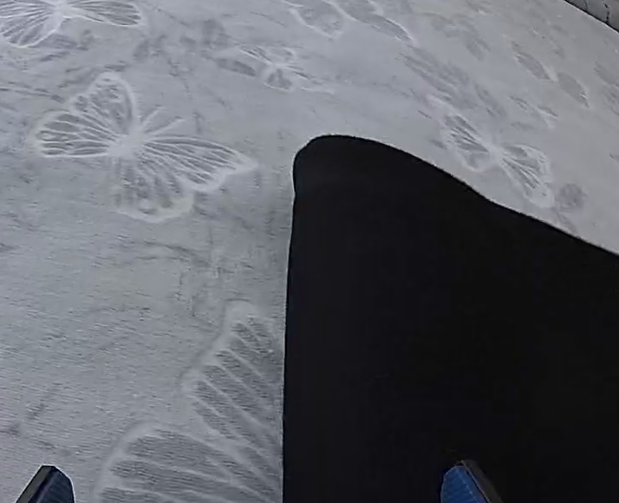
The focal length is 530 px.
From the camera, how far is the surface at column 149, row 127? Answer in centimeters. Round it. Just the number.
27

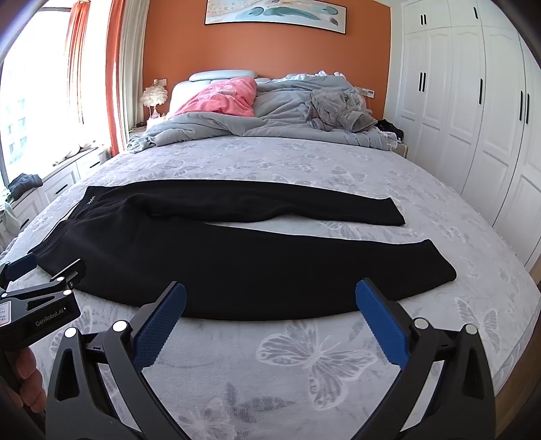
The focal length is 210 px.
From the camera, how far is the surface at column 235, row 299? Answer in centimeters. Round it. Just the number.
25

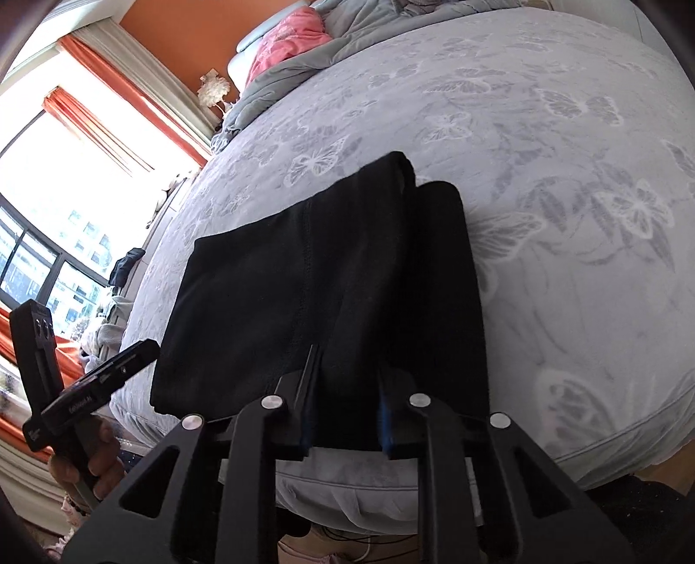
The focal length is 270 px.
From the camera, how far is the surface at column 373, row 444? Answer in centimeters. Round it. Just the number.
12

